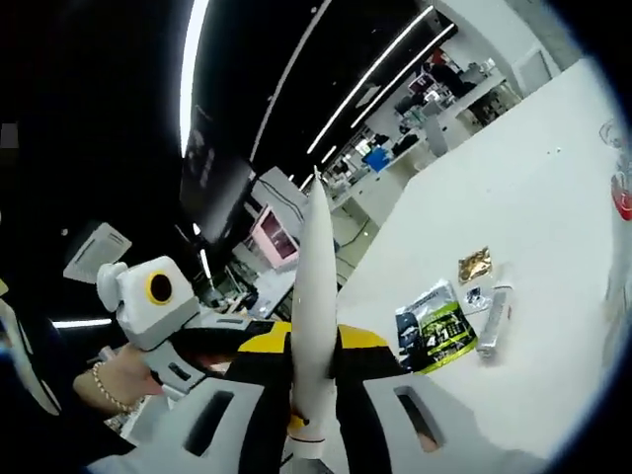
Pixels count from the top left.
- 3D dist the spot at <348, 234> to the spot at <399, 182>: 1.6 meters
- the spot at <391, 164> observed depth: 2.4 meters
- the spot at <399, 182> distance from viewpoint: 2.5 meters
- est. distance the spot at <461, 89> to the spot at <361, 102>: 3.2 meters
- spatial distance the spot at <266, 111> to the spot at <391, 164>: 2.2 meters
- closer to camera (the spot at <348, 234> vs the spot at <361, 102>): the spot at <348, 234>
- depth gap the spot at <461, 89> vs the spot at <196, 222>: 1.1 meters
